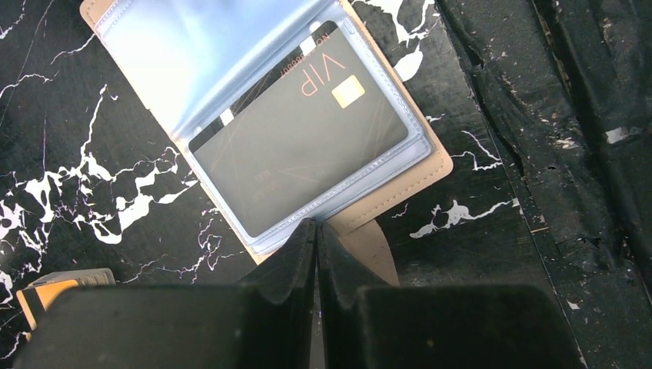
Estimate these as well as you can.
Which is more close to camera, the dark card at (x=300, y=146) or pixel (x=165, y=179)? The dark card at (x=300, y=146).
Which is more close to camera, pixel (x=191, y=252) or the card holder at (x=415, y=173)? The card holder at (x=415, y=173).
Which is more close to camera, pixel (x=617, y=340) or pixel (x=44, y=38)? Pixel (x=617, y=340).
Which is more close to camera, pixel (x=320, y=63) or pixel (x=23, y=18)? Pixel (x=320, y=63).
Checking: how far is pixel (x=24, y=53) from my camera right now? 18.2 centimeters.
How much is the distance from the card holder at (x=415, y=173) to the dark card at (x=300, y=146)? 4.8 centimeters.
